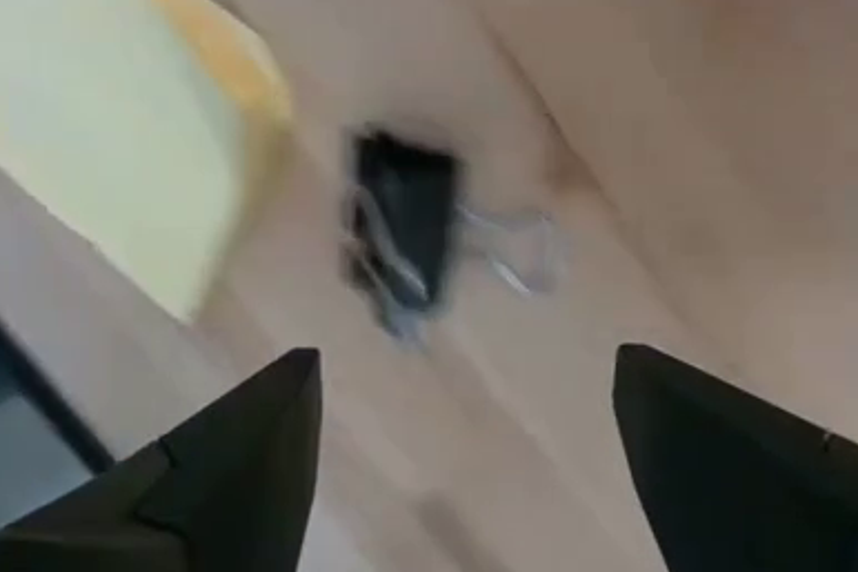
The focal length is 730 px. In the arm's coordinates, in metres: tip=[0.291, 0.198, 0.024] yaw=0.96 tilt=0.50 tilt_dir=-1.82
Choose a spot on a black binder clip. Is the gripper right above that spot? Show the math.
Black binder clip: pixel (416, 230)
Where the gripper would land: (552, 282)
Error right in the picture ~ -0.024 m
Error up in the picture ~ 0.009 m
Picture right, in the arm's axes = (cos(yaw), sin(yaw)) = (cos(0.96), sin(0.96)) = (0.574, 0.819)
Picture up, in the arm's axes = (-sin(yaw), cos(yaw)) = (-0.819, 0.574)
Move = error right * picture right + error up * picture up = -0.024 * (0.574, 0.819) + 0.009 * (-0.819, 0.574) = (-0.021, -0.014) m
Goal = tip + move = (0.291, 0.198) + (-0.021, -0.014) = (0.270, 0.184) m
Distance to move = sqrt((-0.021)**2 + (-0.014)**2) = 0.025 m
Lined up (within 0.02 m)? 0.025 >= 0.02, so no
